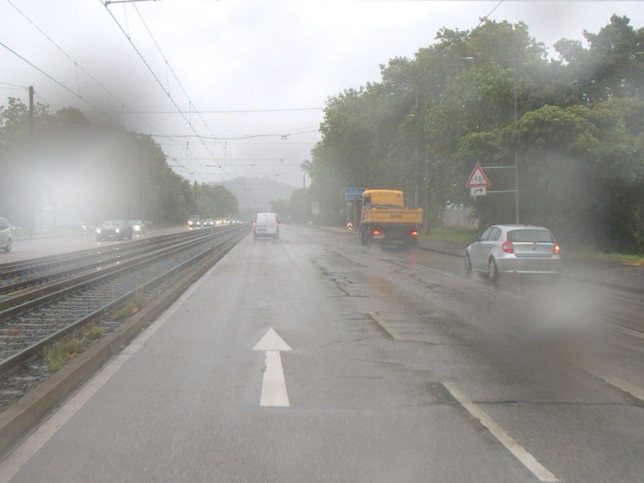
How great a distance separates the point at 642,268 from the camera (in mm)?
23238

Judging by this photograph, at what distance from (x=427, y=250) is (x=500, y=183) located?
18.2 ft

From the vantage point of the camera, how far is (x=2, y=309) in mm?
14488

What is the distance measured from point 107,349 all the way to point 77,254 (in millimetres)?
26980

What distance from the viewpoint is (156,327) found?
1133cm

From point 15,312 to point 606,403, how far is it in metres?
9.78

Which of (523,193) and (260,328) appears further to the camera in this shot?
(523,193)

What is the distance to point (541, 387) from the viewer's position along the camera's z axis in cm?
774

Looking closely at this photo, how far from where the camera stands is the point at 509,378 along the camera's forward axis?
8176mm

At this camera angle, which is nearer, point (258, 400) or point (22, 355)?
point (258, 400)

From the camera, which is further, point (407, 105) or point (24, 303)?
point (407, 105)

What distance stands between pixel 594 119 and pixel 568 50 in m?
20.5

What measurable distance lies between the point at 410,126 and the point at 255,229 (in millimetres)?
16769

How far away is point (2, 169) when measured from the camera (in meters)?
76.5

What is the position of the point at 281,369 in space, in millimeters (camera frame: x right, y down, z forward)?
(-420, 1239, 8535)

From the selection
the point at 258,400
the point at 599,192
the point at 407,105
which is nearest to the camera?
the point at 258,400

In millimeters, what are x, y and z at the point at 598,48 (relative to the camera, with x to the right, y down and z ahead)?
(16837, -11203, 51294)

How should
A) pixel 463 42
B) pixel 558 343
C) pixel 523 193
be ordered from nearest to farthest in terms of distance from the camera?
pixel 558 343
pixel 523 193
pixel 463 42

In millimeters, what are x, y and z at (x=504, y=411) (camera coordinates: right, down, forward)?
(1454, 1292, 6771)

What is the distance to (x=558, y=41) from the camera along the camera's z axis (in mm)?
48694

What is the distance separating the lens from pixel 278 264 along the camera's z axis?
2608 centimetres

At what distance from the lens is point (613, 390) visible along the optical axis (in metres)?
7.77

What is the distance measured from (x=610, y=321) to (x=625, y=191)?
1828 centimetres
